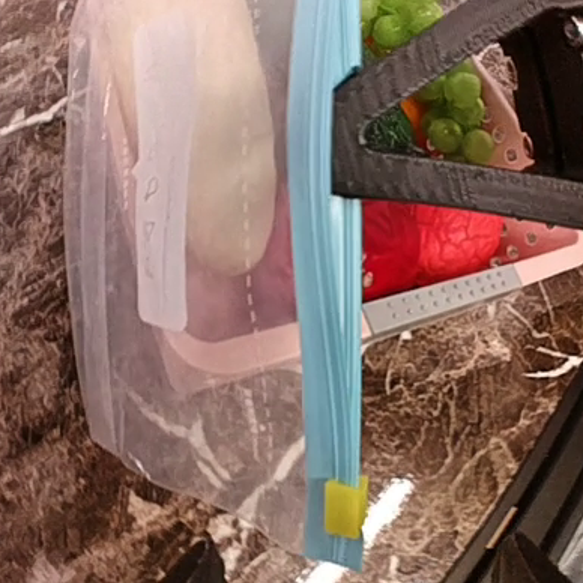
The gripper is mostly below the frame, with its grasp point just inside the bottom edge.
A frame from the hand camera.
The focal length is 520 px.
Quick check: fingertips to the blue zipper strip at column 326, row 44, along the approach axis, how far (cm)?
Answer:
4.7 cm from the fingertips.
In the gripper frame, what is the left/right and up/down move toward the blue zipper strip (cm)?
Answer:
Roughly 0.7 cm left and 9.3 cm up.
